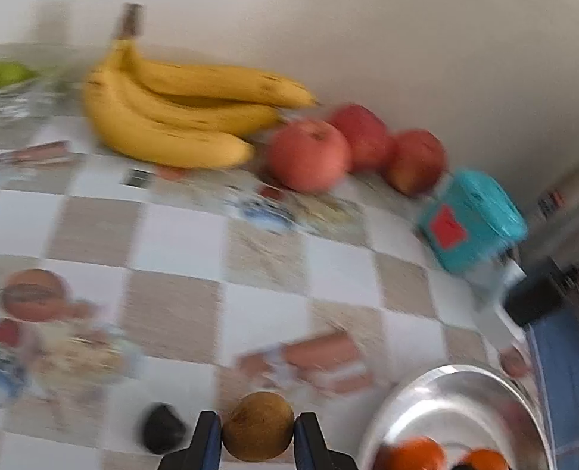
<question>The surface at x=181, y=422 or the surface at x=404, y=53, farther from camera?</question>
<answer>surface at x=404, y=53</answer>
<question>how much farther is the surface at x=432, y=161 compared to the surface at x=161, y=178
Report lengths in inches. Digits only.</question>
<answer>3</answer>
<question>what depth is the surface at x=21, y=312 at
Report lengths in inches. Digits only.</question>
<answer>7</answer>
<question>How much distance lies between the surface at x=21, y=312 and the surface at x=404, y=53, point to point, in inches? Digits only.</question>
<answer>18</answer>
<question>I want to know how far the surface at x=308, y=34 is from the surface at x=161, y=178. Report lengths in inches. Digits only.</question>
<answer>9</answer>
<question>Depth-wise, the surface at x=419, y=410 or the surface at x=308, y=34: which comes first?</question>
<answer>surface at x=419, y=410</answer>
